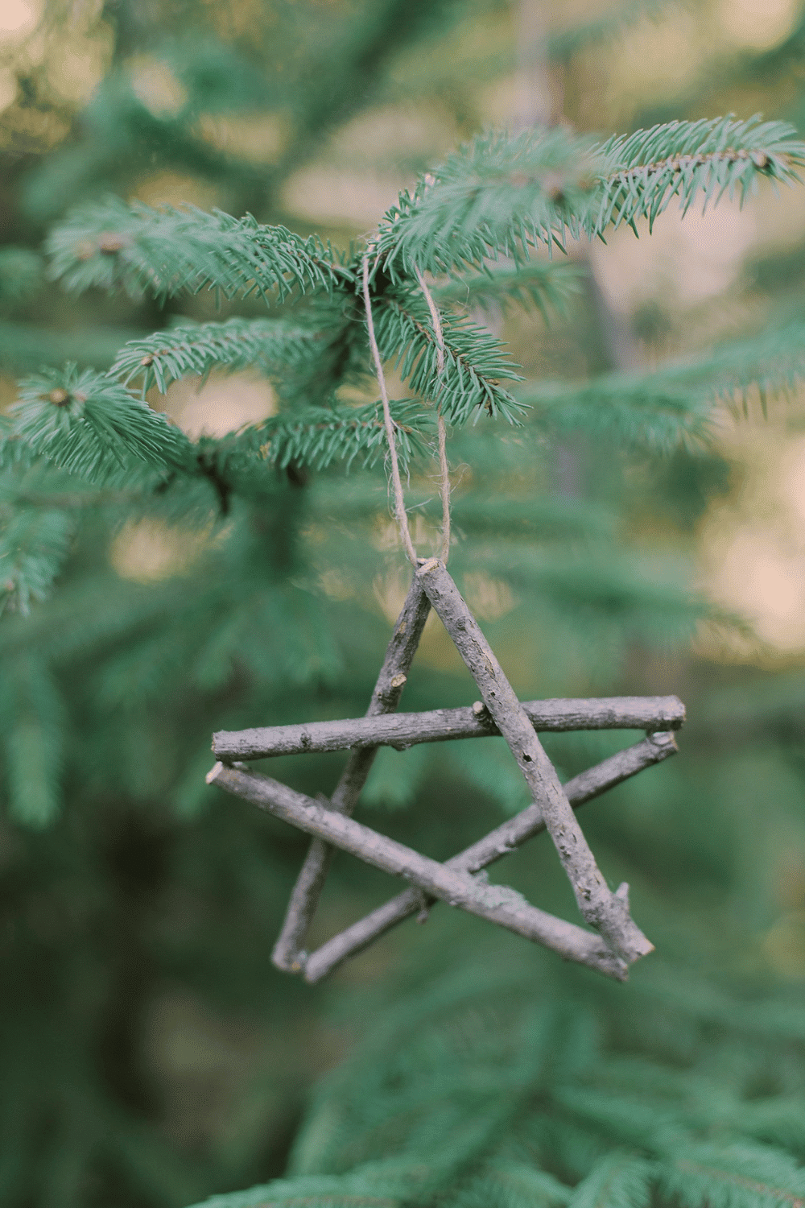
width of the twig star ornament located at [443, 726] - 0.143 meters
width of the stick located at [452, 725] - 0.008 meters
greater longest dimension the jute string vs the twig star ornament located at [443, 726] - the twig star ornament
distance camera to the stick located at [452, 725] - 0.254 meters
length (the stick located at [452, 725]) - 0.140 meters
